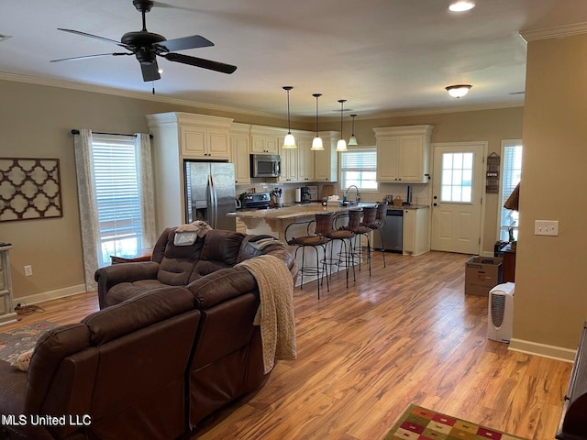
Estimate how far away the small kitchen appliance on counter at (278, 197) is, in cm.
827.0
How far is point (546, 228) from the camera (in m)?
3.424
